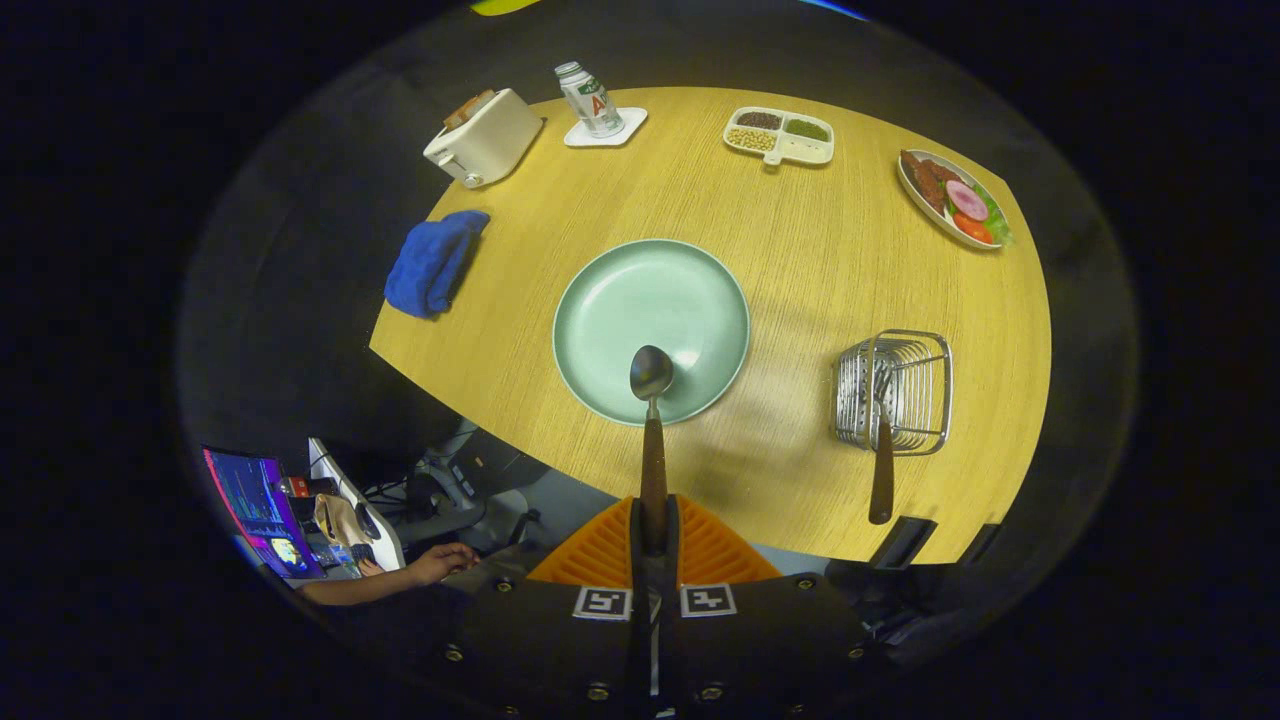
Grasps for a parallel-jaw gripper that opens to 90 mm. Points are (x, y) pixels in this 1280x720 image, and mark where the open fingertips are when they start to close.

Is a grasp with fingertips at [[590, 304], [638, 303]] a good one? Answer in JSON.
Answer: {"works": false, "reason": "misses"}

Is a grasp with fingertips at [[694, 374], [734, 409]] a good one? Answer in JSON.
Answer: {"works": true}

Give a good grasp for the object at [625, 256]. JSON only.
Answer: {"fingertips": [[550, 316], [593, 314]]}

